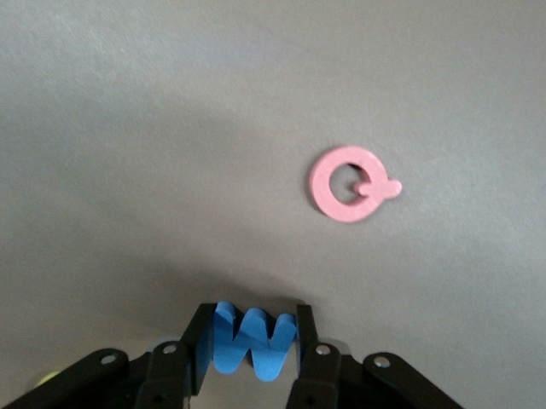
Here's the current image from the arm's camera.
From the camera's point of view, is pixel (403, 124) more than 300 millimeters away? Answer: No
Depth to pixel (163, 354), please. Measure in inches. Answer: Roughly 4.5 inches from the viewpoint.
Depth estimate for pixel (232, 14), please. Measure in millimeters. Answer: Roughly 138 millimeters from the viewpoint.
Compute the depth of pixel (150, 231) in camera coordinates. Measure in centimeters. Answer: About 14.9 centimeters from the camera.
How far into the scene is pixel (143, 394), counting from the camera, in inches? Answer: That's 3.4 inches.
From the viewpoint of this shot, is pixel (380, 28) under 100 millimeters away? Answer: No
